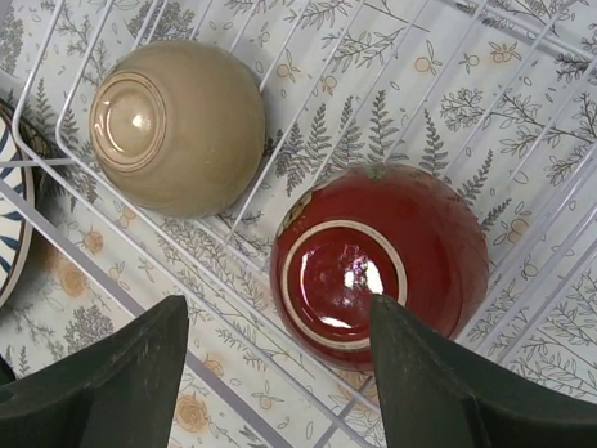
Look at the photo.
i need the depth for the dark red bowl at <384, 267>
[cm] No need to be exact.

~22 centimeters

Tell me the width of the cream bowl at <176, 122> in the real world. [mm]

~96 millimeters

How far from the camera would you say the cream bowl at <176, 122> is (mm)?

~259 millimeters

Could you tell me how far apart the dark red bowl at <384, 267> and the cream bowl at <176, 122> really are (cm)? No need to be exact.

~13 centimeters

